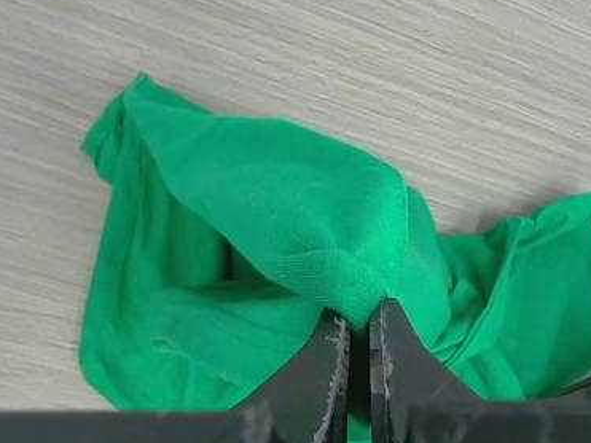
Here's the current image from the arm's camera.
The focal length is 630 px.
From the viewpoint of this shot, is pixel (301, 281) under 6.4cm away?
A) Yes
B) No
B) No
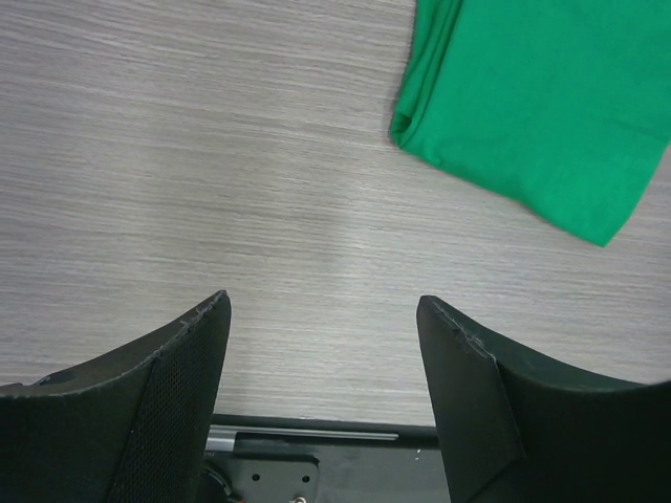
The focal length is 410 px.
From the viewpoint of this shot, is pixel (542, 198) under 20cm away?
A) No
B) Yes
A) No
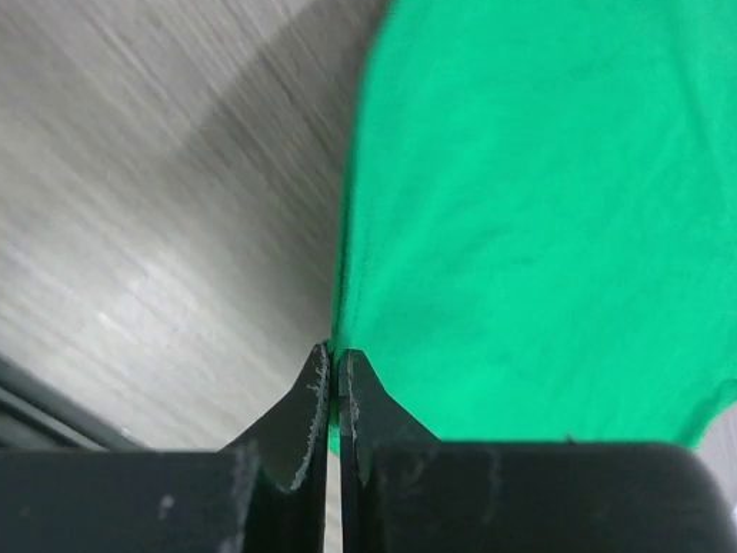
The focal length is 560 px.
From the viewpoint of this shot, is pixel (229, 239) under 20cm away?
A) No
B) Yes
A) No
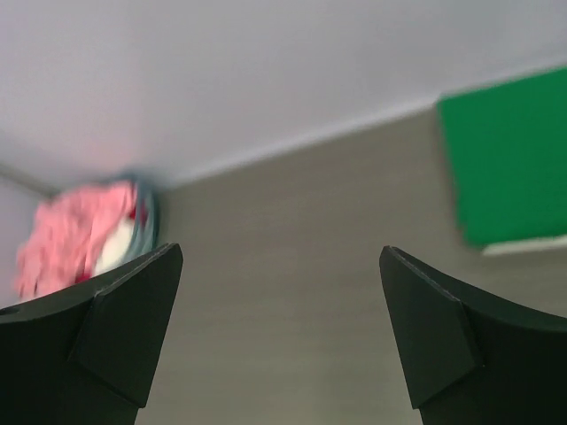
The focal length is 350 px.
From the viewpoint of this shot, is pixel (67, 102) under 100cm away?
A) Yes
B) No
A) Yes
